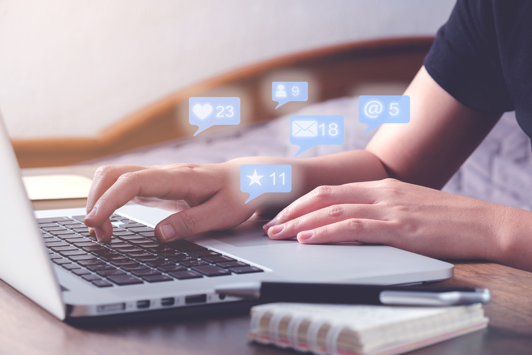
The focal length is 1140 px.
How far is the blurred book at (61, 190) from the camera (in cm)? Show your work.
Endpoints: (24, 186), (91, 182)
True span ≈ 8.4 cm
Span in the image = √((91 − 24)² + (186 − 182)²) = 67 px
Distance from the camera = focal length × true span / span in the image = 1140 × 8.4 / 67 = 142.9 cm
